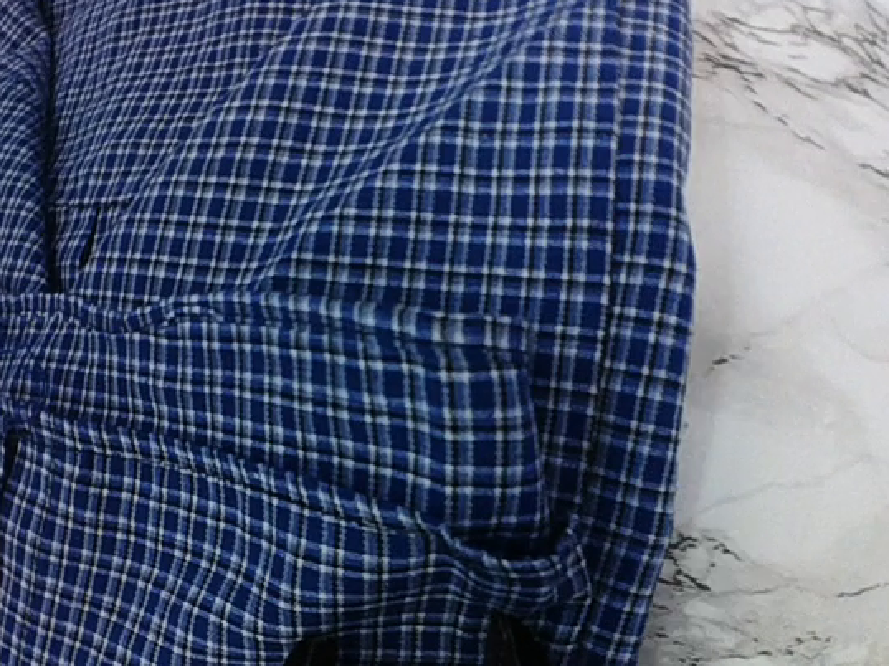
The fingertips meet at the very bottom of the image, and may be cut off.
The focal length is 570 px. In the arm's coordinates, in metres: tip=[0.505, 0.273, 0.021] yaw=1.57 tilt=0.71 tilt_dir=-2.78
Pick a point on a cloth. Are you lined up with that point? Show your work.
Cloth: at (299, 313)
Where the gripper would land if lowered straight down: (412, 658)
Offset right in the image ≈ -0.020 m
Offset up in the image ≈ 0.065 m
Image right, in the arm's axes = (cos(yaw), sin(yaw)) = (cos(1.57), sin(1.57)) = (0.001, 1.000)
Image up, in the arm's axes = (-sin(yaw), cos(yaw)) = (-1.000, 0.001)
Move = offset right × image right + offset up × image up = -0.020 × (0.001, 1.000) + 0.065 × (-1.000, 0.001) = (-0.065, -0.020) m
Target = tip + move = (0.505, 0.273) + (-0.065, -0.020) = (0.440, 0.253) m
Length of the move = √((-0.065)² + (-0.020)²) = 0.068 m
Lined up (within 0.02 m)? 0.068 ≥ 0.02, so no
